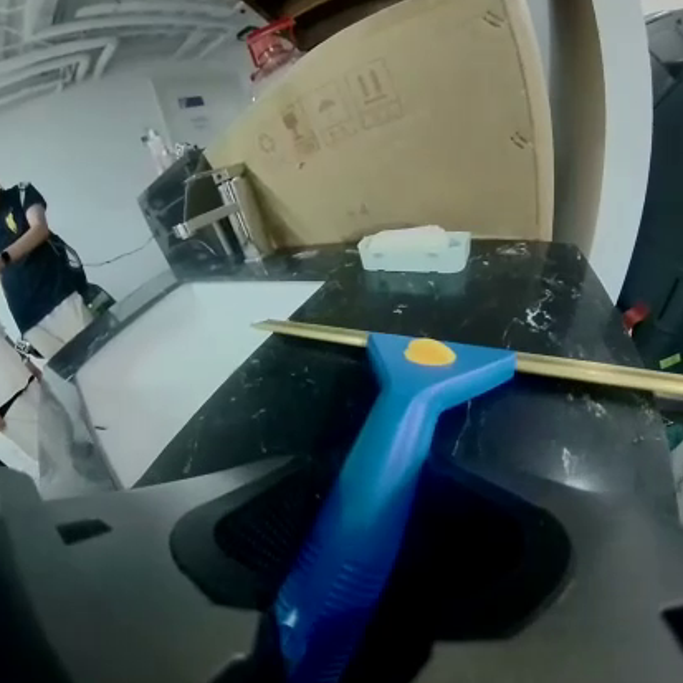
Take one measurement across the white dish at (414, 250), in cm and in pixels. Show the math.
True size ≈ 12.7 cm
Edge pixels: (357, 247), (468, 250)
Apparent size = √((468 − 357)² + (250 − 247)²) = 111 px
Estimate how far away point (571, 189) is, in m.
0.466
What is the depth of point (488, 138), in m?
0.208
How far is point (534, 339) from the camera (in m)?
0.153
